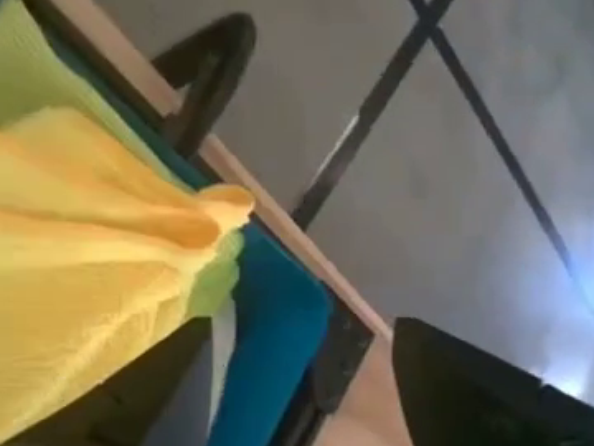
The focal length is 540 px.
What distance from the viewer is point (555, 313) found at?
2.339 meters

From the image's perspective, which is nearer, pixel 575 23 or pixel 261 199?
pixel 261 199

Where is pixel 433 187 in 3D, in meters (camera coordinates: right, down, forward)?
(0.439, -0.114, 1.802)

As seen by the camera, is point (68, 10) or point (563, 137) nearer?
point (68, 10)

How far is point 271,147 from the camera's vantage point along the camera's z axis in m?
1.369

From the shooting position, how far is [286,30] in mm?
1412

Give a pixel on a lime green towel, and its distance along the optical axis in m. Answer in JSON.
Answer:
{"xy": [5, 58], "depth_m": 0.173}

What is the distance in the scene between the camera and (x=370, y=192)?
1.606 metres

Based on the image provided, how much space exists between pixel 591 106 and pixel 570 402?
2883 mm

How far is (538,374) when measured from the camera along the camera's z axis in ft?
7.344

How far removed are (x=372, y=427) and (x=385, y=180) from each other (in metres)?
1.308

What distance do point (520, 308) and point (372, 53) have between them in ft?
3.862

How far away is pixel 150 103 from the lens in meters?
0.269

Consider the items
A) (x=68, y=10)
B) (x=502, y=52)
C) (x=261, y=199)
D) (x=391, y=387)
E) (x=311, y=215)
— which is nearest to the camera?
(x=68, y=10)

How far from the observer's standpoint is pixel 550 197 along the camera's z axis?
7.609 ft

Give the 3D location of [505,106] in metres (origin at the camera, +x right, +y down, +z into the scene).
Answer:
(0.781, -0.437, 2.107)

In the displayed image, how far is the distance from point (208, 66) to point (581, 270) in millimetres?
2603

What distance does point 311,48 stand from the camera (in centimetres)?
146.6
